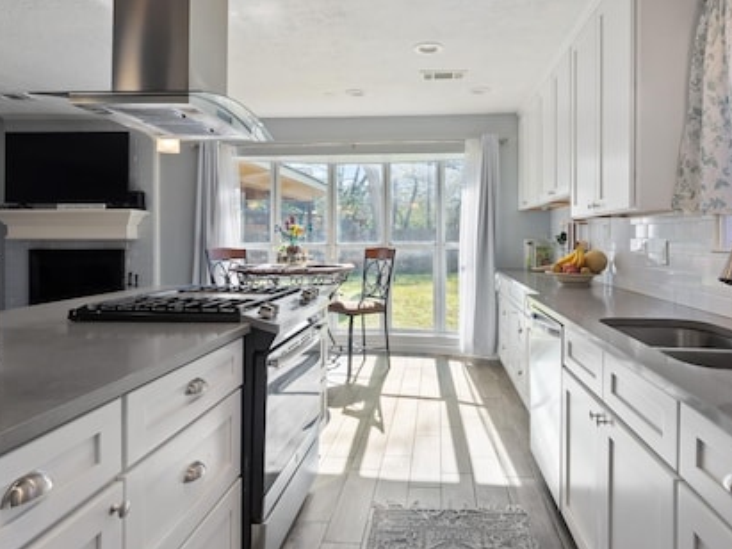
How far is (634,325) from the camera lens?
6.05ft

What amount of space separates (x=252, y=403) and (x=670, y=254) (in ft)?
6.47

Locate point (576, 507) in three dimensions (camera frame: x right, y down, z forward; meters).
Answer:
(0.77, 0.84, 1.82)

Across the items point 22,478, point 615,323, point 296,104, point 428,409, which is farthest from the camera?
point 296,104

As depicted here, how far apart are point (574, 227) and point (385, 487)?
2570mm

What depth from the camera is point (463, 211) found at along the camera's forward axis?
198 inches

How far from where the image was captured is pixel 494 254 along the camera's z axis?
194 inches

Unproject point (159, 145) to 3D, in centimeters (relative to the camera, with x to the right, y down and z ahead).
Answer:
(-116, -74, 307)

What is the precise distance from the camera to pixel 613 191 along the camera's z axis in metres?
2.23

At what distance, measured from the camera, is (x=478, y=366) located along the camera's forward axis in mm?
4769

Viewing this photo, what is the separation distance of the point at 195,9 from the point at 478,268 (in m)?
3.45

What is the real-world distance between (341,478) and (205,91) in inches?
74.5

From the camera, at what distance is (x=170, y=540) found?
134 cm

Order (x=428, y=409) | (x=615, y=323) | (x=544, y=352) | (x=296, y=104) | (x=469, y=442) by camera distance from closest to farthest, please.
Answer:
(x=615, y=323)
(x=544, y=352)
(x=469, y=442)
(x=428, y=409)
(x=296, y=104)

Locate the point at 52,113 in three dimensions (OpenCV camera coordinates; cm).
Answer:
(-321, -168, 568)

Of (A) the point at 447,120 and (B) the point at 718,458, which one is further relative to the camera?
(A) the point at 447,120

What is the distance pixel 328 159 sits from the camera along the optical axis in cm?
551

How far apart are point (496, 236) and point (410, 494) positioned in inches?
123

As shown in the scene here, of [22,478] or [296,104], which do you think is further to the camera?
[296,104]

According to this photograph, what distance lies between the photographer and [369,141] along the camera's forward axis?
5175 mm

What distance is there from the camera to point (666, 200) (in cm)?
199

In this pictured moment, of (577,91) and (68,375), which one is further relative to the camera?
(577,91)

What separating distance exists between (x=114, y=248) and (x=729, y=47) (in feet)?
18.3
